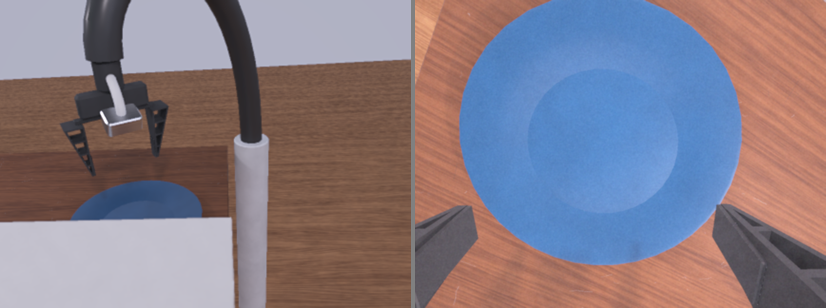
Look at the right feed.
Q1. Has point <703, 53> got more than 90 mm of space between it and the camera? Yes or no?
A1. yes

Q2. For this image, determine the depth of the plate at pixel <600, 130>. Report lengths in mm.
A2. 234

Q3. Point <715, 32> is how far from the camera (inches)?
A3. 8.4

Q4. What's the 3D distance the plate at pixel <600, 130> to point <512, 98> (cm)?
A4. 8.2

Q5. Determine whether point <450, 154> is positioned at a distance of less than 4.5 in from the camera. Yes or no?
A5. no

